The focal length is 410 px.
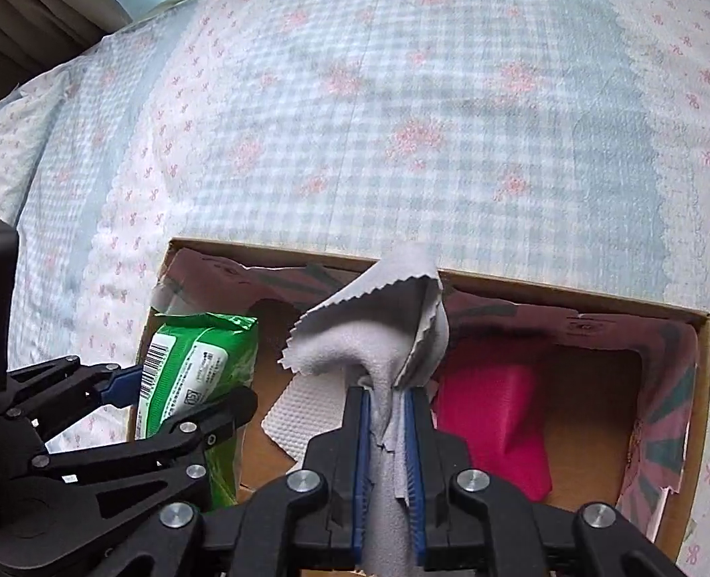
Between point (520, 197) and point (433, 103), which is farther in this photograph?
point (433, 103)

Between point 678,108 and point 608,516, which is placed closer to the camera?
point 608,516

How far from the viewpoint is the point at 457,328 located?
0.782ft

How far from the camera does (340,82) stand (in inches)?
14.54

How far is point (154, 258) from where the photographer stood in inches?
15.73

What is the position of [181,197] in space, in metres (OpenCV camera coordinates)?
(-0.189, -0.098, 0.410)

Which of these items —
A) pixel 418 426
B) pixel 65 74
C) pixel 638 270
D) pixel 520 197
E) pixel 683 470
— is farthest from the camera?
pixel 65 74

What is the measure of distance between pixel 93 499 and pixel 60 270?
1.716 ft

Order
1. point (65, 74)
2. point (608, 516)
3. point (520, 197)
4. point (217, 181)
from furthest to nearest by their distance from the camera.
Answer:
point (65, 74) → point (217, 181) → point (520, 197) → point (608, 516)

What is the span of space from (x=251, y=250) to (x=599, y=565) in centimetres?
21.9

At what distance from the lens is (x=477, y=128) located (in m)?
0.306

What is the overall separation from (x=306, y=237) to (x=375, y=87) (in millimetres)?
157

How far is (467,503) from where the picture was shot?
0.070 meters

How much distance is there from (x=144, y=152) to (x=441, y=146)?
0.378 metres

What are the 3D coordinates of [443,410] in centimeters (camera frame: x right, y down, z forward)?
(5.1, 7.1, 22.8)

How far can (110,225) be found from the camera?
45.0 cm

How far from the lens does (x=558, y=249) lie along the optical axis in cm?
26.3

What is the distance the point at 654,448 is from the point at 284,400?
0.248 m

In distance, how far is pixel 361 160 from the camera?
33.7cm

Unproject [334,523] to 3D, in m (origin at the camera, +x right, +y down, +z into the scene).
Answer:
(-0.004, 0.044, 0.068)

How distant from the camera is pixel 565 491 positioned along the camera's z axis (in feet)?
0.709

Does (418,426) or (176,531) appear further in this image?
(418,426)

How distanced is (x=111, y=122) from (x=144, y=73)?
0.094 metres
